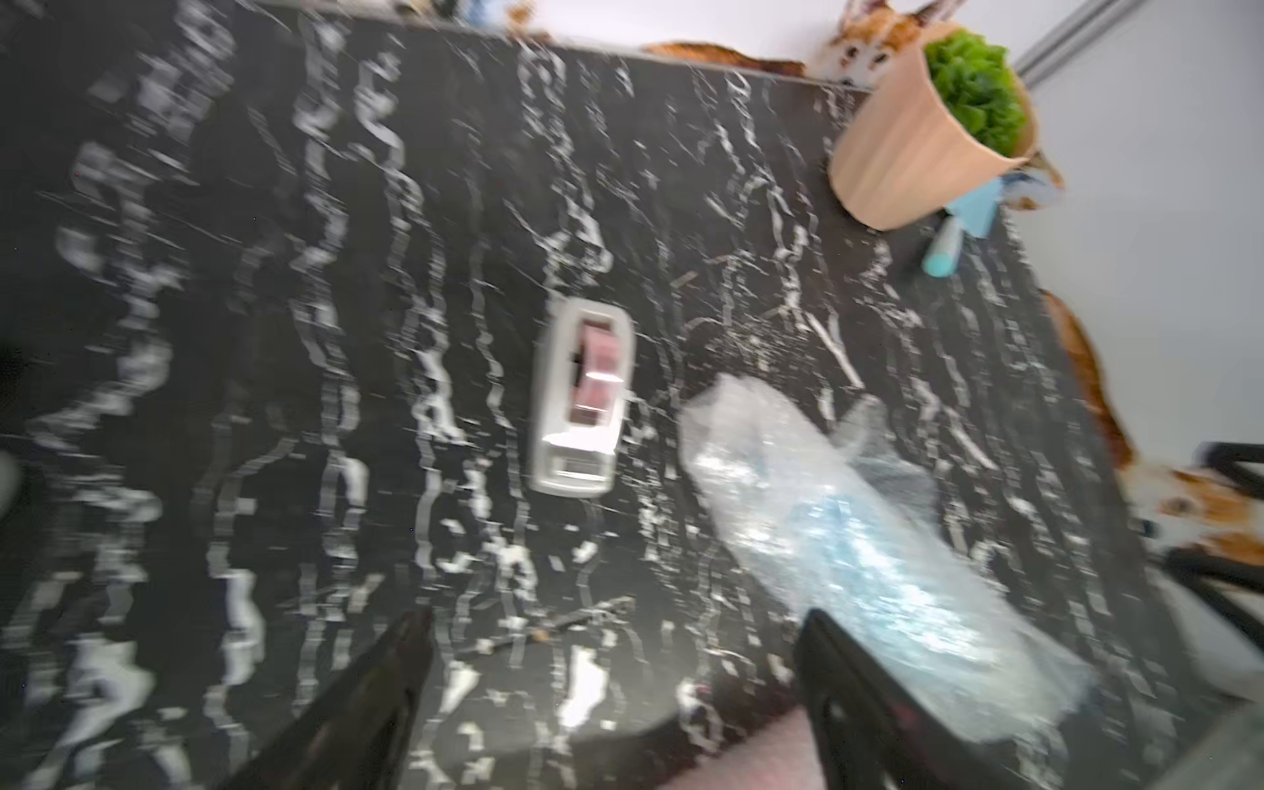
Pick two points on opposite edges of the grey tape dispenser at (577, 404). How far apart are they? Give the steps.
Real span ≈ 11.8 cm
Edge pixels: (562, 496), (595, 302)
Apparent span = √((595 − 562)² + (496 − 302)²) = 197 px
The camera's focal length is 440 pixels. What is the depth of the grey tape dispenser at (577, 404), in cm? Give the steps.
Distance = focal length × real span / apparent span = 440 × 11.8 / 197 = 26.4 cm
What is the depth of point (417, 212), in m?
0.320
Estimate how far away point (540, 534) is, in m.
0.291
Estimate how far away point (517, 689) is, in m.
0.264
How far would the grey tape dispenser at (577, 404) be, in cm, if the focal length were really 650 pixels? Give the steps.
Distance = focal length × real span / apparent span = 650 × 11.8 / 197 = 38.9 cm
